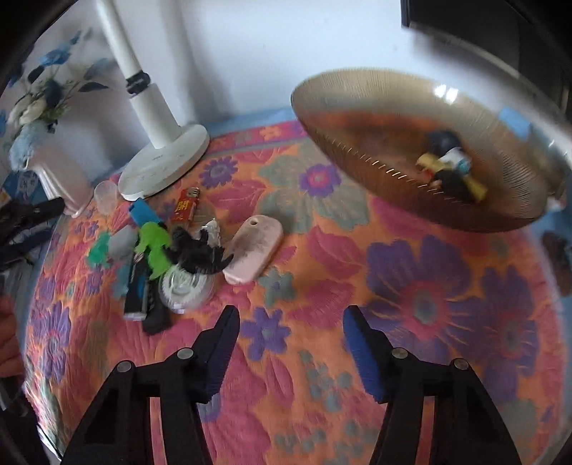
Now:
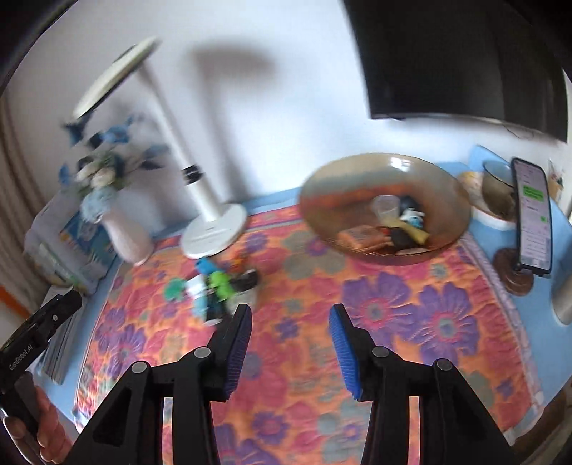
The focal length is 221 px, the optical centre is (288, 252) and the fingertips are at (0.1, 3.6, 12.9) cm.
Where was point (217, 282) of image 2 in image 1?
[149, 240]
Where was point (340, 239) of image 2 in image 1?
[362, 170]
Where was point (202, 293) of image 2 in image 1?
[128, 258]
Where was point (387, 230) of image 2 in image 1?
[432, 173]
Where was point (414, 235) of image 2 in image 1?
[469, 185]
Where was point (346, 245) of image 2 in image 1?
[372, 180]
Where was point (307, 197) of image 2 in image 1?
[301, 108]
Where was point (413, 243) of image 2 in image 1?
[469, 195]
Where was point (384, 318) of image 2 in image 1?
[438, 319]
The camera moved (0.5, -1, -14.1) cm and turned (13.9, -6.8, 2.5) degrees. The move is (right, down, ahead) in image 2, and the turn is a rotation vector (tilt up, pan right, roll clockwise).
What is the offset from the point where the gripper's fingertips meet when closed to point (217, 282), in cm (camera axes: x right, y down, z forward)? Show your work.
In image 1: (149, 240)
Lens distortion: too large to triangulate
Estimated depth: about 30.9 cm
Right of the camera: about -10.3 cm
Down from the camera: about 4.3 cm
Offset = (right, down, depth) - fingertips = (-10.3, 4.3, 30.9) - (0.1, 3.6, 12.9) = (-10.4, 0.7, 18.0) cm
If I closed now, would that point be between the fingertips? no
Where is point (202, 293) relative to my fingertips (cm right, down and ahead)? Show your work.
In image 1: (128, 258)
Lens distortion: too large to triangulate
Estimated depth: about 31.5 cm
Right of the camera: about -13.2 cm
Down from the camera: about 6.2 cm
Offset = (right, down, depth) - fingertips = (-13.2, 6.2, 31.5) - (0.1, 3.6, 12.9) = (-13.3, 2.6, 18.6) cm
If I closed now, would that point be between the fingertips? no
